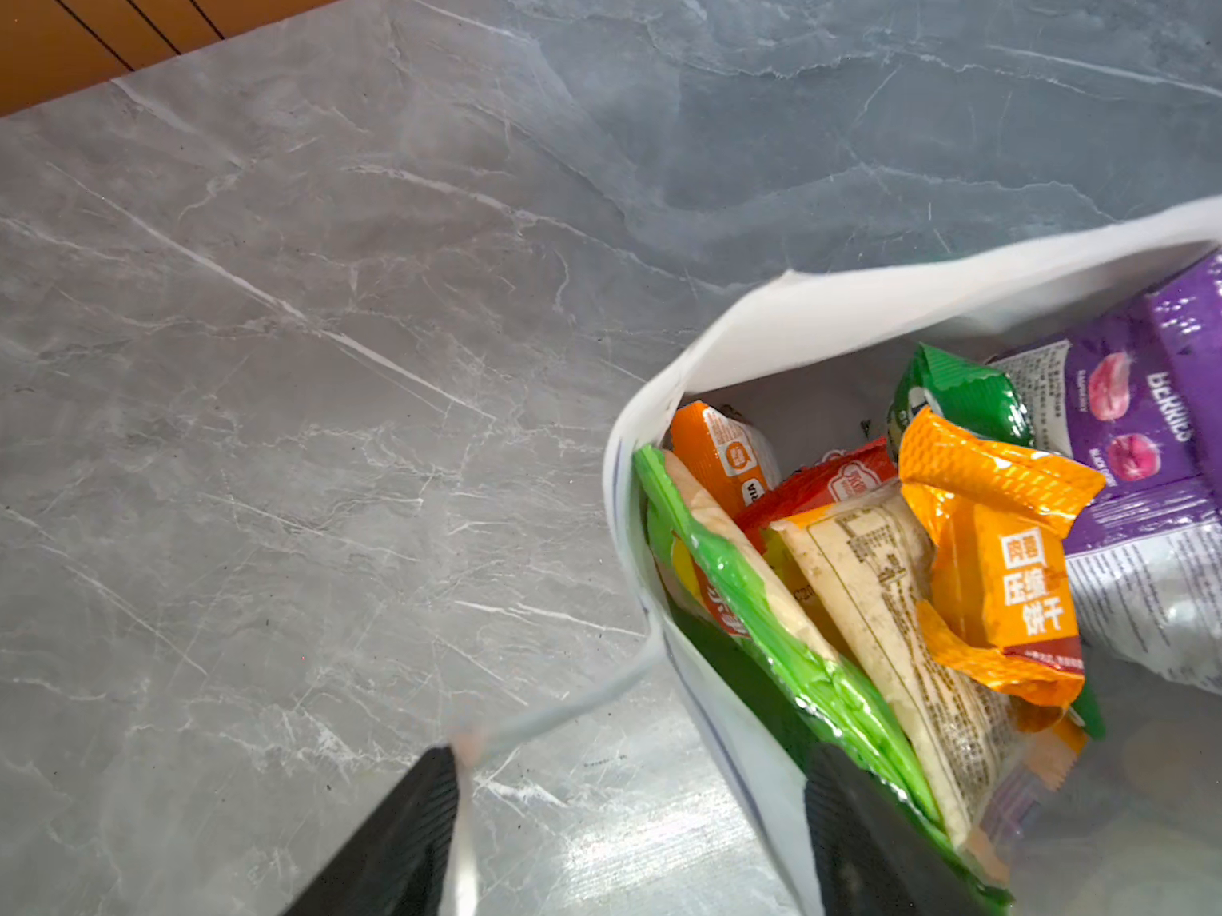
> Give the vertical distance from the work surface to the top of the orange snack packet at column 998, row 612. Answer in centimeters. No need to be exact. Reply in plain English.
Measured up from the work surface, the highest point of the orange snack packet at column 998, row 612 is at 20 cm.
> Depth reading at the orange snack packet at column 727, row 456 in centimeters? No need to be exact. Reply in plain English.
The camera sees the orange snack packet at column 727, row 456 at a depth of 23 cm.
